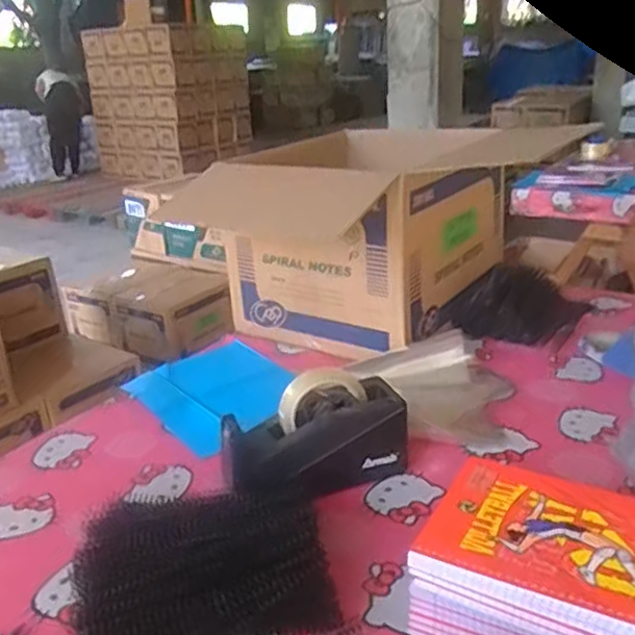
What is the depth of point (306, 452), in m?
0.68
